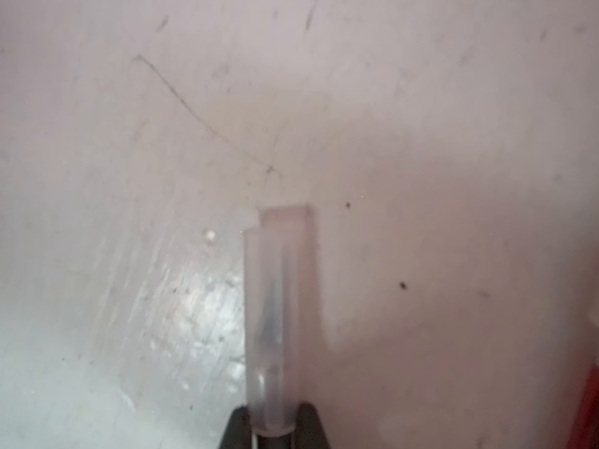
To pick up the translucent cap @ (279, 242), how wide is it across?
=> 13 mm
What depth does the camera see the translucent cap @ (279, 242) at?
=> 93 mm
